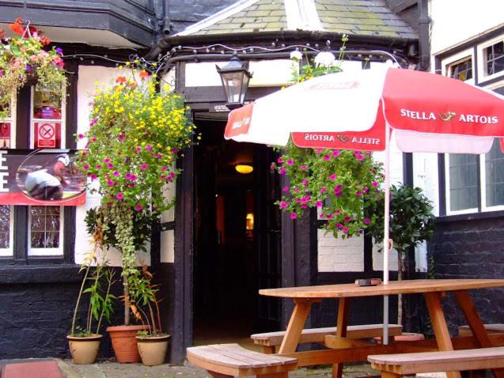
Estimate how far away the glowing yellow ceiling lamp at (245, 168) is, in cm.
1325.8
